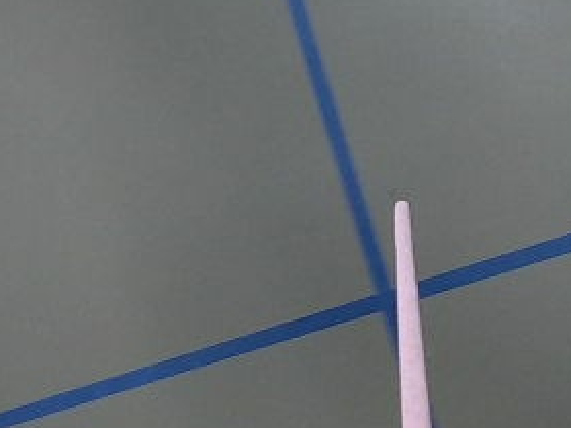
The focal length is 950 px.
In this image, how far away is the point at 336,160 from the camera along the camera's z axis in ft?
1.792

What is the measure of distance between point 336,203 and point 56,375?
8.01 inches

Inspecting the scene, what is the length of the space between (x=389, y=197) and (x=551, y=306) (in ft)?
0.355

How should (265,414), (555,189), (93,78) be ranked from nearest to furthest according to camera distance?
(555,189), (265,414), (93,78)

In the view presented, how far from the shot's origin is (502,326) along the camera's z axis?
0.516 m

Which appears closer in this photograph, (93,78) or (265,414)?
(265,414)

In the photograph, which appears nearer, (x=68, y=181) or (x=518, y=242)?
(x=518, y=242)

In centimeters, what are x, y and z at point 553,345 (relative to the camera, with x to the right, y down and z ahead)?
(14.6, 7.1, 50.7)

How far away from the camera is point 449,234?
52.6cm

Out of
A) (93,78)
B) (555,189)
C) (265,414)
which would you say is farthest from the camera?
(93,78)

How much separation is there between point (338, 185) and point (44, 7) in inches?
8.77

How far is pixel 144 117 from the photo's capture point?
1.906 ft

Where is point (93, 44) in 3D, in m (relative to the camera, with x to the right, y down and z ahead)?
(-0.118, -0.105, 0.594)

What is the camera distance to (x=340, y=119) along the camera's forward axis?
54.7 centimetres

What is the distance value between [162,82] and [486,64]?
194 mm

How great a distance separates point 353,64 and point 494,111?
0.086 m

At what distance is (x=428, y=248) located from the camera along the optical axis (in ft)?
1.735

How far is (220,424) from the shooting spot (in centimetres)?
55.8

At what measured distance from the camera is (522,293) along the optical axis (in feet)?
1.684

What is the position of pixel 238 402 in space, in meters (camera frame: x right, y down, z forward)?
(-0.027, 0.109, 0.555)

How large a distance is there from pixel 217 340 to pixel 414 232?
0.434 ft

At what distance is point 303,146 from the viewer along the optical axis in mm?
552

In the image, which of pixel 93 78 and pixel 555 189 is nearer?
pixel 555 189
